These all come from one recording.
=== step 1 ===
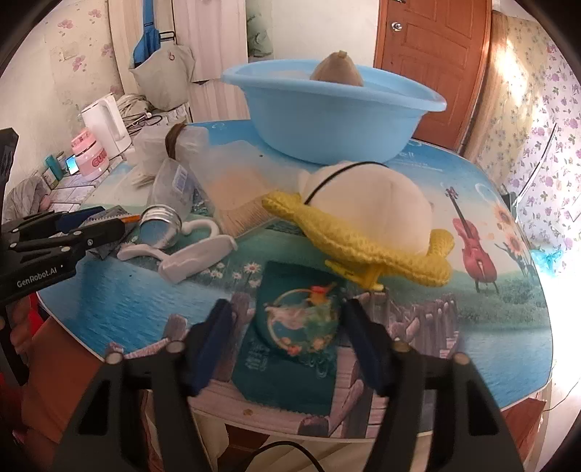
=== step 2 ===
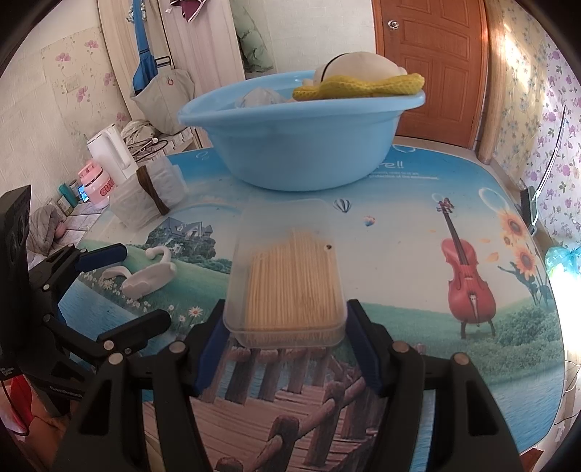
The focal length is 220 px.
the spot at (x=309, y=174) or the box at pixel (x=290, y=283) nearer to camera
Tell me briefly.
the box at pixel (x=290, y=283)
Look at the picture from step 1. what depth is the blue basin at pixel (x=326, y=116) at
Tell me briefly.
Roughly 153 mm from the viewpoint.
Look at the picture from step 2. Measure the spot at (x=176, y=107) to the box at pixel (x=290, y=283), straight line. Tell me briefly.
It comes to 997 mm.
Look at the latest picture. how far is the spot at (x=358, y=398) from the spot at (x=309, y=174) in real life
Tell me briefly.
161 mm or so.
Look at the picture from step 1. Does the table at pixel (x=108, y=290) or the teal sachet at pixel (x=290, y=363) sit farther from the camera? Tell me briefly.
The farther one is the table.
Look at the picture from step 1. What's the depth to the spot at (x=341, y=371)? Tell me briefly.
Roughly 104 mm.
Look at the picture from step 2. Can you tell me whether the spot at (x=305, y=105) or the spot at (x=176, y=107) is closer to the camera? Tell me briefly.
The spot at (x=305, y=105) is in front.
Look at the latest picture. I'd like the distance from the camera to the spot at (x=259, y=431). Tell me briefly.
Roughly 85 mm from the viewpoint.
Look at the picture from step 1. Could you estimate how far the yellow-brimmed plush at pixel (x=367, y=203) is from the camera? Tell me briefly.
Somewhere near 94 mm.
